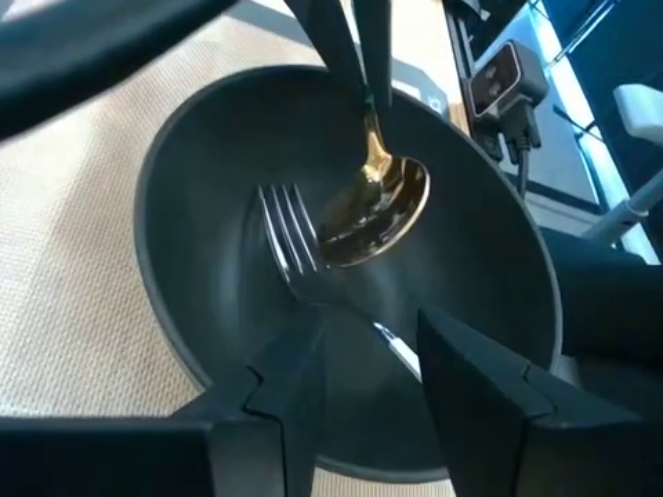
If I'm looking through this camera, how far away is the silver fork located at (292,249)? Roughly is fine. Roughly 0.22 m from the viewpoint.
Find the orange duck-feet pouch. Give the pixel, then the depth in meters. I can't tell, because I don't see any orange duck-feet pouch.
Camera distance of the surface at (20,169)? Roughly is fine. Its depth is about 0.20 m.
